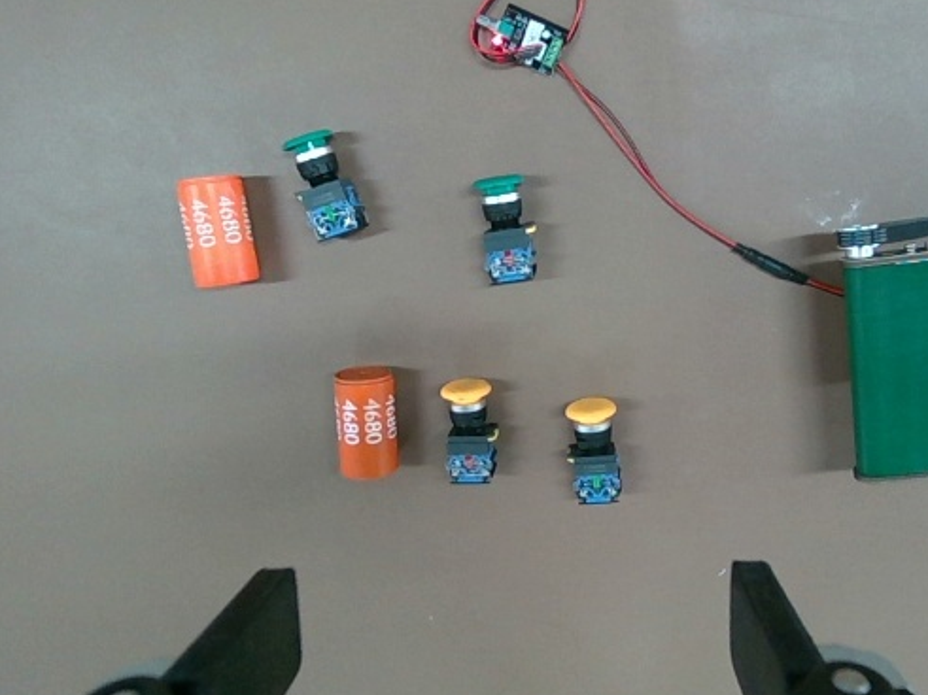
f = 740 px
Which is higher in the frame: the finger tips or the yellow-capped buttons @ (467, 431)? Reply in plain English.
The yellow-capped buttons @ (467, 431) is higher in the frame.
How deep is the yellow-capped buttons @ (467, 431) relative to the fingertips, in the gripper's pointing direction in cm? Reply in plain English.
Along where the gripper points, the separation between its tips and the yellow-capped buttons @ (467, 431) is 39.9 cm.
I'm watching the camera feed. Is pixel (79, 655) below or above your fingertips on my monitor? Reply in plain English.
In the picture, pixel (79, 655) is below the fingertips.
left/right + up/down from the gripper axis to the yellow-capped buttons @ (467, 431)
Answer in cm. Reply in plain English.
To line the gripper up with the yellow-capped buttons @ (467, 431) in its own frame, it should move 6.6 cm left and 7.1 cm down.
